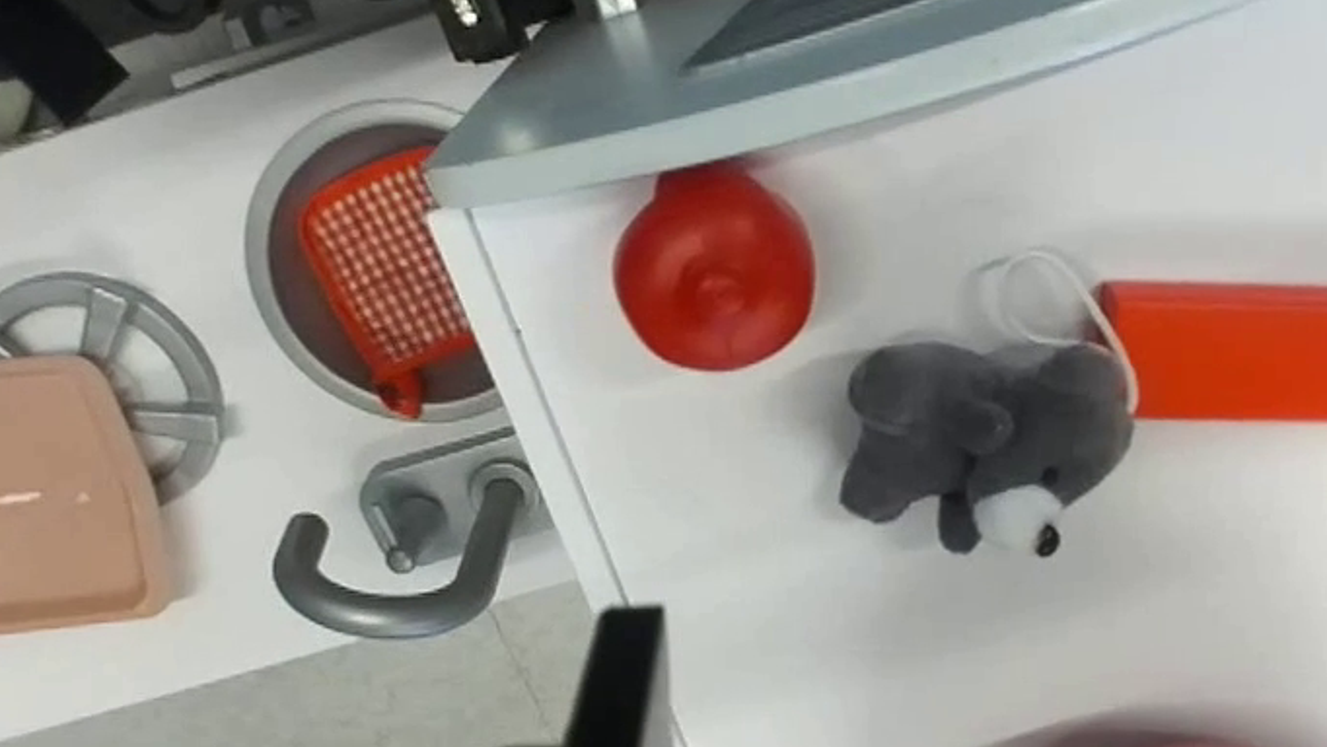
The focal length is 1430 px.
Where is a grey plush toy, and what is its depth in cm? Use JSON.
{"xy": [993, 428], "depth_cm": 29.8}
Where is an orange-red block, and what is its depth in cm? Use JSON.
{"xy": [1244, 351], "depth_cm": 32.0}
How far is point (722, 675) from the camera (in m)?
0.369
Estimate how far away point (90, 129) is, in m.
0.668
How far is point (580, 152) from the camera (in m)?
0.278
